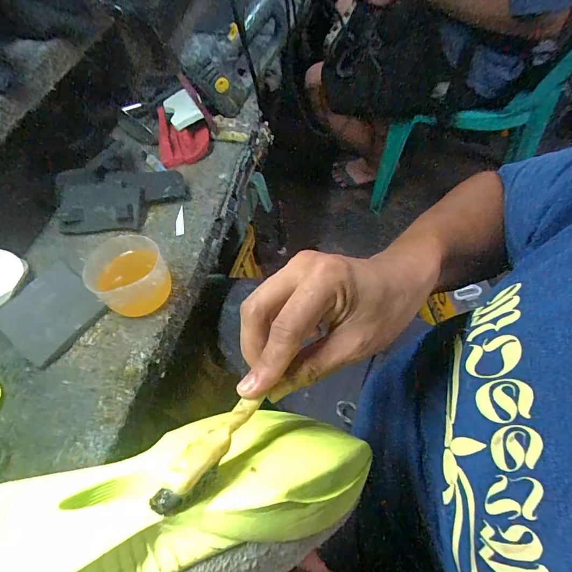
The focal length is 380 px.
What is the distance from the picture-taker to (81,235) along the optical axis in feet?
1.947

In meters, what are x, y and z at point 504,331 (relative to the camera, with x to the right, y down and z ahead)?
(0.157, 0.033, 0.272)

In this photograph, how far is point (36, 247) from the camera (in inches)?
23.38

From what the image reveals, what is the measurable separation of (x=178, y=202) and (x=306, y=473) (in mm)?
516

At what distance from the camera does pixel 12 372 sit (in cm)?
51.1

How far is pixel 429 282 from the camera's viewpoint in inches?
10.89

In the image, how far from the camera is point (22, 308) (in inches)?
21.05

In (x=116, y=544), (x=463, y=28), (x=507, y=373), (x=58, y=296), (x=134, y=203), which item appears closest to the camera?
(x=116, y=544)

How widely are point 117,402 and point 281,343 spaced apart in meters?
0.352

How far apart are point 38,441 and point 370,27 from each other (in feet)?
3.153

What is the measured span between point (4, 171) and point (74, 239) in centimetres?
12.5

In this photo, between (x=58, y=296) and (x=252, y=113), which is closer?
(x=58, y=296)

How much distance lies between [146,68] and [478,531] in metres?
0.792

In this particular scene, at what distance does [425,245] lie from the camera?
1.019 ft

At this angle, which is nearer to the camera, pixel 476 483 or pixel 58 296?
pixel 476 483

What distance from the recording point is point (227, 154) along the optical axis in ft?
2.193

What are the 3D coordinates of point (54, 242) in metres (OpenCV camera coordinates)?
(-0.362, -0.068, 0.592)

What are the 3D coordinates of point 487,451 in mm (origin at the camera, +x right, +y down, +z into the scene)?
(139, 115, 263)

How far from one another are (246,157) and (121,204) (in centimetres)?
23.7

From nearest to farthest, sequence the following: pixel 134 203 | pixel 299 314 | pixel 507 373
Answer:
1. pixel 299 314
2. pixel 507 373
3. pixel 134 203

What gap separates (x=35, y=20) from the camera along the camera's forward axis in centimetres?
53.3

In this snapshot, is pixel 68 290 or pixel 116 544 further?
pixel 68 290

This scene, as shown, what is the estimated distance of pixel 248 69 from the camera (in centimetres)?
74.2
